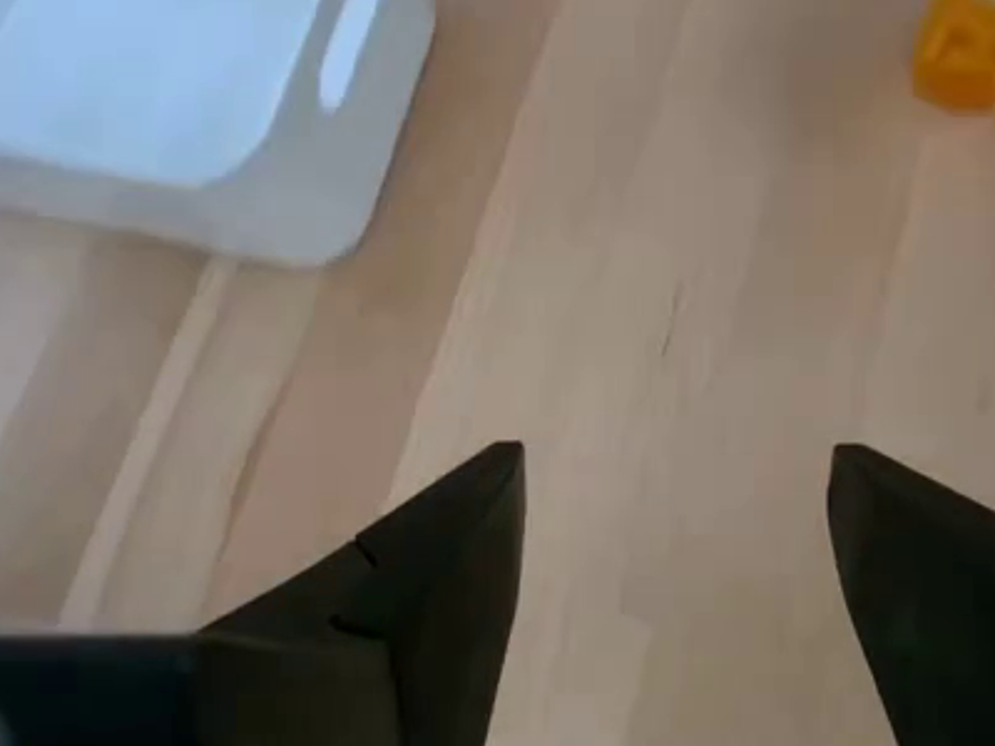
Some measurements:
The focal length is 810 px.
Q: Which way should you move, and how far in each direction, so you point directly at the white bin at (x=125, y=73)?
1: left 8 inches, down 2 inches
2: left 8 inches, up 2 inches
3: right 8 inches, down 2 inches
4: right 8 inches, up 2 inches
A: 2
Q: How much more forward travel do the fingers need to be level with the white bin at (x=125, y=73)?
1: 9 inches
2: 18 inches
A: 1
